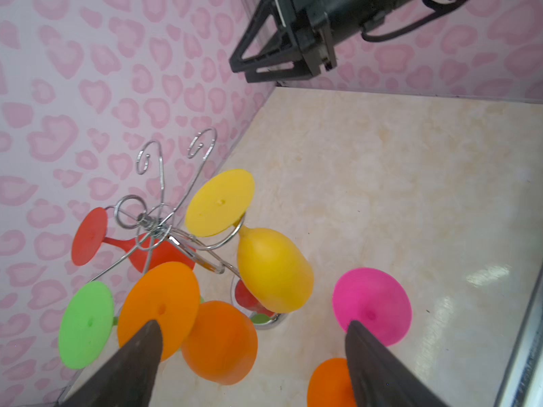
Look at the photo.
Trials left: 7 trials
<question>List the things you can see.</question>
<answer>A metal wire rack, colorful cup-like pieces, a pale surface, a heart-patterned backdrop and black gripper parts.</answer>
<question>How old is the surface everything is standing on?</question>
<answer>Can't tell from the photo.</answer>
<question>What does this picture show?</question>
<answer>A wire rack holding colorful cup-like pieces stands on a pale, shiny surface by a pink heart-patterned backdrop, with black gripper parts at the top and bottom of the view.</answer>
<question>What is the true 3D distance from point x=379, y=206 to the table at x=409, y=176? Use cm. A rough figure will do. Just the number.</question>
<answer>9</answer>
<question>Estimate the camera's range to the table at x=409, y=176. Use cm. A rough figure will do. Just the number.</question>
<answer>51</answer>
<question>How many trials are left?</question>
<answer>There are 7 trials left.</answer>
